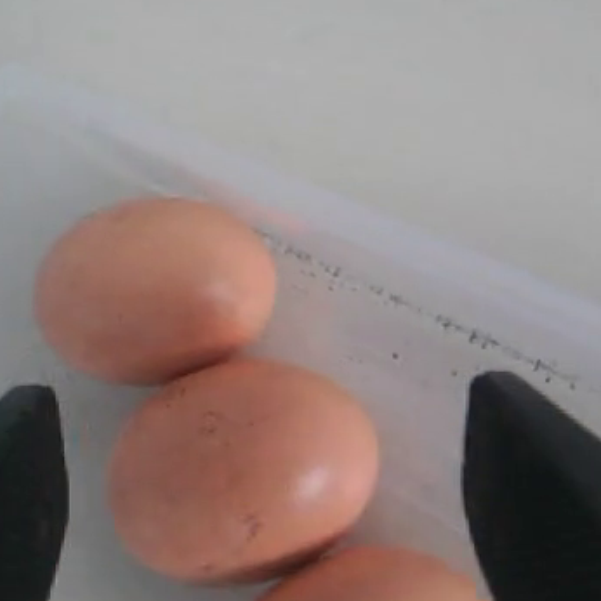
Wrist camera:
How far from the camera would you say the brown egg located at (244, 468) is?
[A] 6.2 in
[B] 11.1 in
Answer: A
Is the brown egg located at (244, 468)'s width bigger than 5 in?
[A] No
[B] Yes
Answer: A
